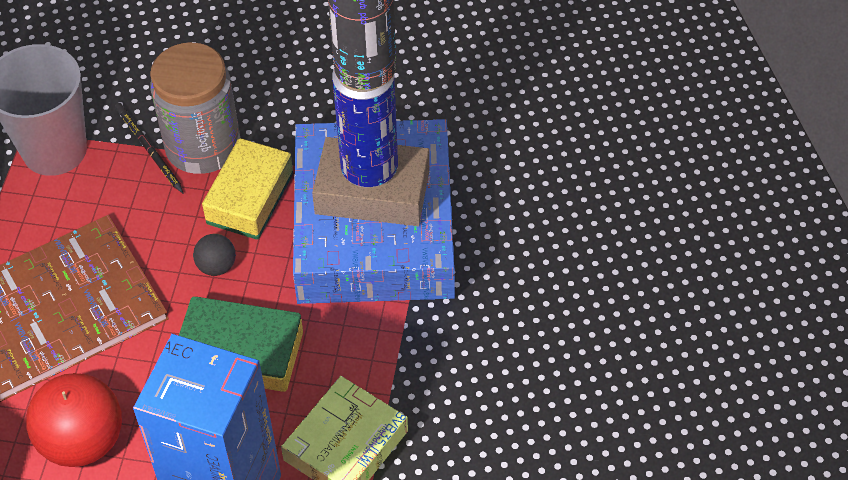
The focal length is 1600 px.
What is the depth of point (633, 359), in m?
1.46
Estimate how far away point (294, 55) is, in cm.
167.4
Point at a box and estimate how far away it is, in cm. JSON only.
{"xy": [206, 415], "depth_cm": 120.6}
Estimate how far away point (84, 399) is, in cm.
135.9
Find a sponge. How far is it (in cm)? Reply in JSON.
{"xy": [248, 334], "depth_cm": 144.3}
